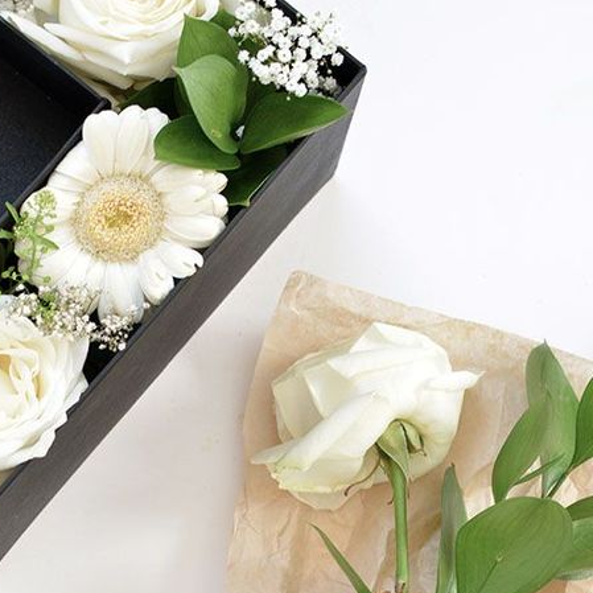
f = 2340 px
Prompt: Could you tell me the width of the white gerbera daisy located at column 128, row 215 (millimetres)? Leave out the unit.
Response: 70

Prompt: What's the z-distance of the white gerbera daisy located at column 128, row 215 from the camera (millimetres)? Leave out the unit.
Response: 768

